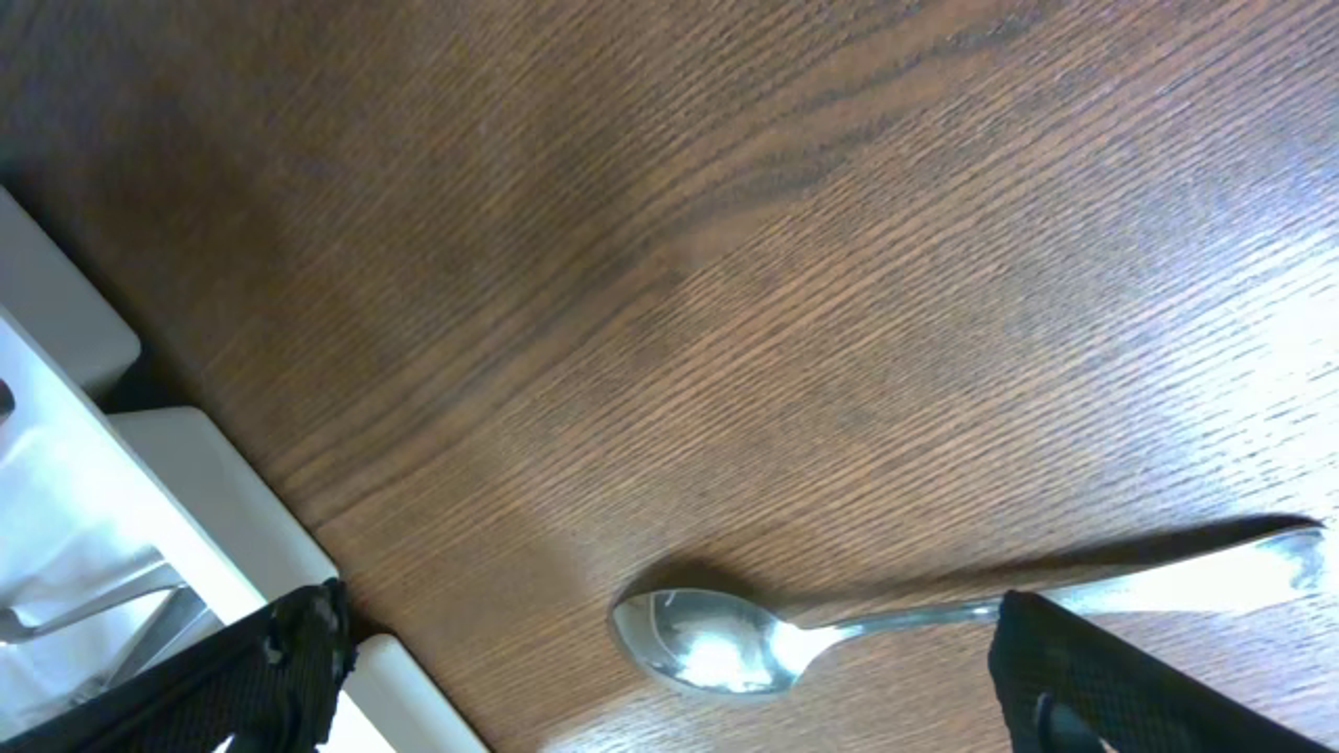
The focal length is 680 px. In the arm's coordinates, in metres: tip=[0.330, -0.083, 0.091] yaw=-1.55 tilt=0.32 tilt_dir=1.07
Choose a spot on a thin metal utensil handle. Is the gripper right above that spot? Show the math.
Thin metal utensil handle: at (1266, 572)
Going straight down, the gripper lands at: (763, 410)
Gap right in the image ≈ 0.123 m
Gap up in the image ≈ -0.032 m
Image right, in the arm's axes = (cos(yaw), sin(yaw)) = (cos(-1.55), sin(-1.55)) = (0.021, -1.000)
Image up, in the arm's axes = (-sin(yaw), cos(yaw)) = (1.000, 0.021)
Move = gap right × image right + gap up × image up = 0.123 × (0.021, -1.000) + (-0.032) × (1.000, 0.021) = (-0.029, -0.124) m
Goal = tip + move = (0.330, -0.083) + (-0.029, -0.124) = (0.301, -0.207) m
Length of the move = √((-0.029)² + (-0.124)²) = 0.127 m
Lined up (within 0.02 m)? 0.127 ≥ 0.02, so no
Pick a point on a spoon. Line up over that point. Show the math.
Spoon: at (699, 636)
Going straight down, the gripper lands at: (763, 410)
Gap right in the image ≈ -0.016 m
Gap up in the image ≈ -0.075 m
Image right, in the arm's axes = (cos(yaw), sin(yaw)) = (cos(-1.55), sin(-1.55)) = (0.021, -1.000)
Image up, in the arm's axes = (-sin(yaw), cos(yaw)) = (1.000, 0.021)
Move = gap right × image right + gap up × image up = -0.016 × (0.021, -1.000) + (-0.075) × (1.000, 0.021) = (-0.075, 0.014) m
Goal = tip + move = (0.330, -0.083) + (-0.075, 0.014) = (0.255, -0.069) m
Length of the move = √((-0.075)² + 0.014²) = 0.076 m
Lined up before moving (within 0.02 m)? 0.076 ≥ 0.02, so no
